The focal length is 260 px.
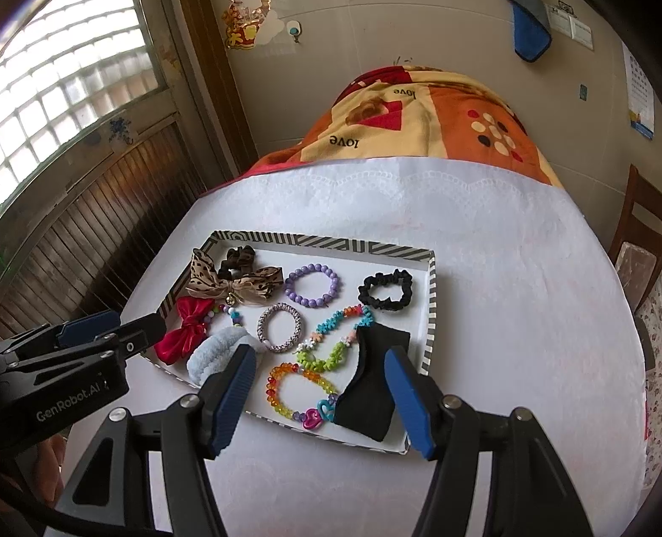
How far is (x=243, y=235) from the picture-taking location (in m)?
0.377

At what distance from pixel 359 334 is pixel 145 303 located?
349 mm

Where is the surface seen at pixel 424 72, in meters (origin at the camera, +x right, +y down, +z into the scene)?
(0.234, -0.481, 0.469)

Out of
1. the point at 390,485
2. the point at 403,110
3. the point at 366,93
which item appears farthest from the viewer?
the point at 366,93

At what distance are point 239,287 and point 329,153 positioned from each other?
11.36 inches

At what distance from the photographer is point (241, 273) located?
342 mm

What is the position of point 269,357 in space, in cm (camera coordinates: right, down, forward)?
(-6.7, 9.8, 26.8)

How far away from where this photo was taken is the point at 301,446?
20.0cm

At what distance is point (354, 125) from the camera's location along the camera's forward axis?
17.10 inches

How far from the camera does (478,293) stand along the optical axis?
288mm

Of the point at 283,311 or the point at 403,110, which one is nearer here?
the point at 283,311

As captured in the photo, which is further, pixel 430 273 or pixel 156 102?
pixel 156 102

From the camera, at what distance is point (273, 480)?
0.177m

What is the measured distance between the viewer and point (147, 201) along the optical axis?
0.477 meters

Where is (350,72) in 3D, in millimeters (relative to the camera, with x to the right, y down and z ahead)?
(59, -516, 538)

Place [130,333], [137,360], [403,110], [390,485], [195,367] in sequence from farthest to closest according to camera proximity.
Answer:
[403,110]
[137,360]
[195,367]
[390,485]
[130,333]

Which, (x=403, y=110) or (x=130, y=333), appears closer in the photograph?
(x=130, y=333)

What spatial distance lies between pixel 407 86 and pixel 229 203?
1.607 feet

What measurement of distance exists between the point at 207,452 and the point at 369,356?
189 millimetres

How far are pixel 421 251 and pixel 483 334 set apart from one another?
12.3 cm

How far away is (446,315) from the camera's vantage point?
10.84 inches

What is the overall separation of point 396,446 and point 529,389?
159mm

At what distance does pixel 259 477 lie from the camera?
17.9 centimetres
